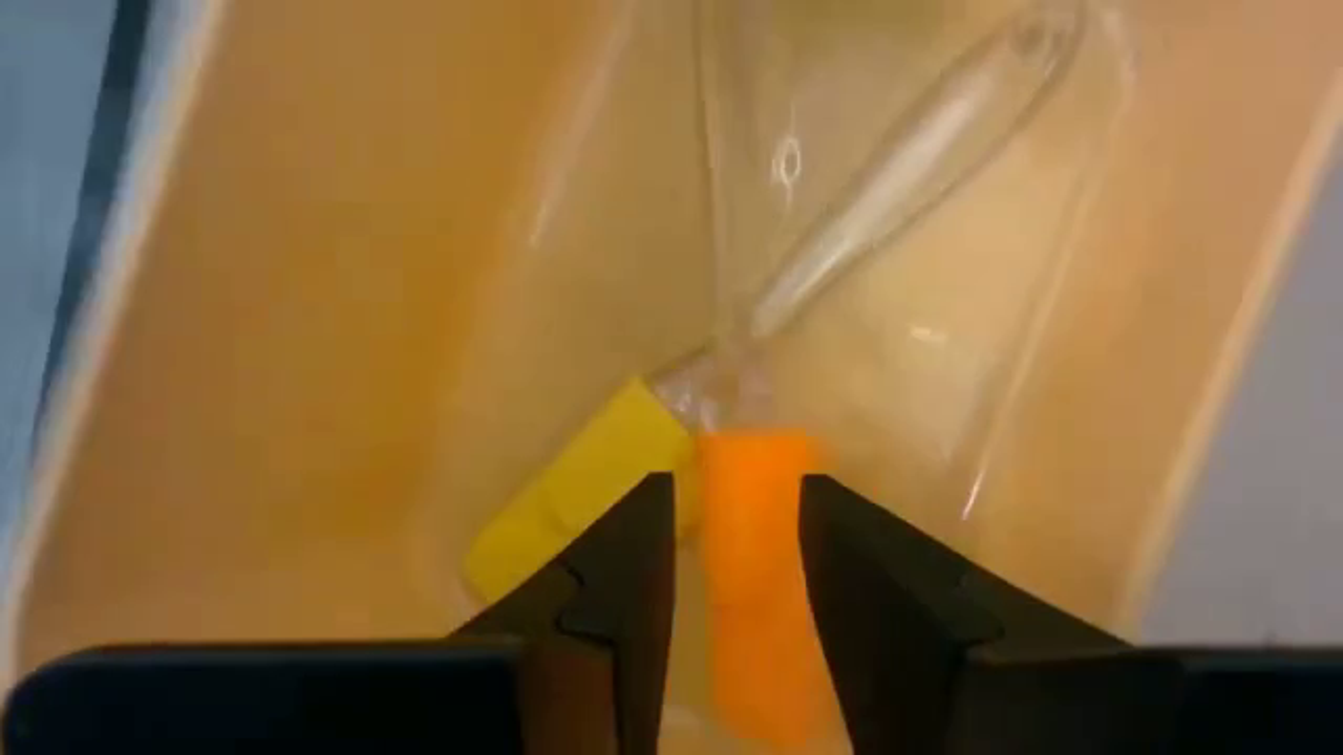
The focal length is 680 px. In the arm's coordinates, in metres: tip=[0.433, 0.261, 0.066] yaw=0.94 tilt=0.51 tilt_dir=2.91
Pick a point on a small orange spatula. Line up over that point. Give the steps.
Small orange spatula: pixel (752, 567)
Going straight down, the gripper lands at: (754, 496)
Gap right in the picture: about -0.001 m
Gap up in the picture: about -0.013 m
Picture right, in the arm's axes = (cos(yaw), sin(yaw)) = (cos(0.94), sin(0.94)) = (0.590, 0.808)
Picture up, in the arm's axes = (-sin(yaw), cos(yaw)) = (-0.808, 0.590)
Move = gap right * picture right + gap up * picture up = -0.001 * (0.590, 0.808) + (-0.013) * (-0.808, 0.590) = (0.010, -0.008) m
New position = tip + move = (0.433, 0.261) + (0.010, -0.008) = (0.443, 0.253) m
Distance to move = sqrt(0.010^2 + (-0.008)^2) = 0.013 m
Lined up to begin with (within 0.02 m)? 0.013 < 0.02, so yes
